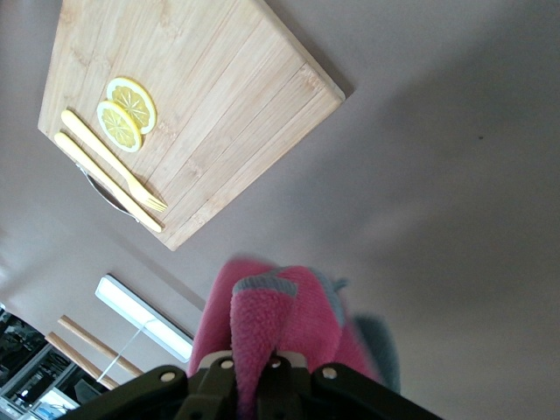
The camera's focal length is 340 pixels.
[request] does the cloth at <280, 315> exceed 180 millimeters in distance from the camera
[reply] no
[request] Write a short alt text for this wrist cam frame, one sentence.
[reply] A gripper with a pink and grey cloth hovers over a grey surface near a wooden board with lemon slices and cutlery on it.
[request] How far does the camera sit from the spot at pixel <459, 339>, in millimetres? Just the number.
[reply] 375
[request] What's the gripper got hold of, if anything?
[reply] A pink cloth with grey edging
[request] How far into the scene is the spot at pixel <346, 59>, counting from the camera, in millimetres? Just the number.
[reply] 255
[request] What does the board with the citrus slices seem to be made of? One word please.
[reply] Wood
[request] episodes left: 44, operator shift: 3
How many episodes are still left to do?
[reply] 44 episodes
